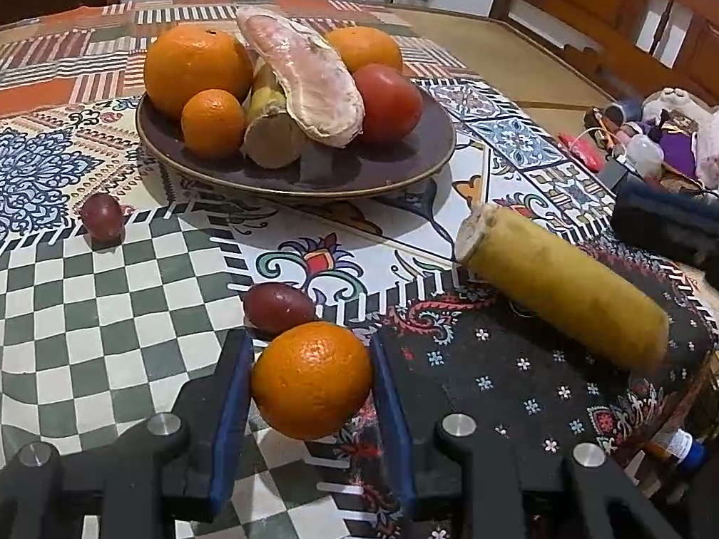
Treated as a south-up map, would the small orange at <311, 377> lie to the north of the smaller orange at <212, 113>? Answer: yes
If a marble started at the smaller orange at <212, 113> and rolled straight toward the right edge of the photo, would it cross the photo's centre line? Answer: yes
